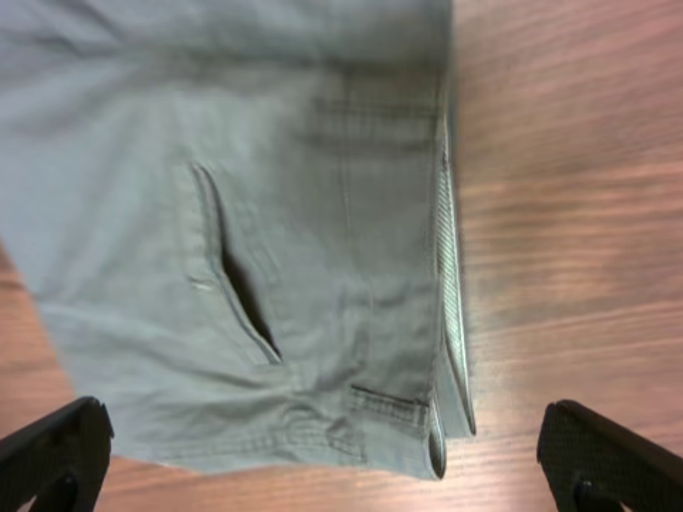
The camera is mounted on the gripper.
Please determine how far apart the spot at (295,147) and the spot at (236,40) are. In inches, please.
My estimate is 2 inches.
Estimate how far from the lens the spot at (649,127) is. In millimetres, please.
Somewhere near 208 millimetres.
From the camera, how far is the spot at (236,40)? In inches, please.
Looks like 8 inches.
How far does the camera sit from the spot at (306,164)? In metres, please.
0.23 metres or so.
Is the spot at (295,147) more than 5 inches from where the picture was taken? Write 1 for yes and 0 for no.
1
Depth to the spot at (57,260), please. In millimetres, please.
Roughly 275 millimetres.
